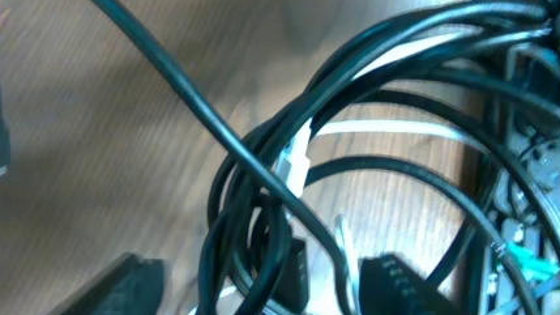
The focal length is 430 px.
What's the depth of point column 73, row 198 in this frame? A rough figure will do. Reply in plain English. -> Looks like 268 mm.
Compute the depth of point column 533, row 263 in camera coordinates. A rough figure will do. Reply in plain English. -> 328 mm, roughly.
Say how far point column 533, row 263 is from point column 93, row 12. A rough figure will do. Reply in plain English. -> Around 380 mm.
Point column 73, row 198 to point column 526, row 217, how far? A rough figure will do. Reply in plain English. -> About 331 mm.
what is distance between point column 495, row 183 and point column 182, row 209
A rough figure will do. Reply in plain English. -> The distance is about 241 mm.
What distance is point column 526, row 217 from the camera at? A rough figure will do. Reply in plain English. -> Around 337 mm.
Farther one, point column 495, row 183 or point column 182, row 209? Reply in plain English. -> Point column 495, row 183 is the more distant one.
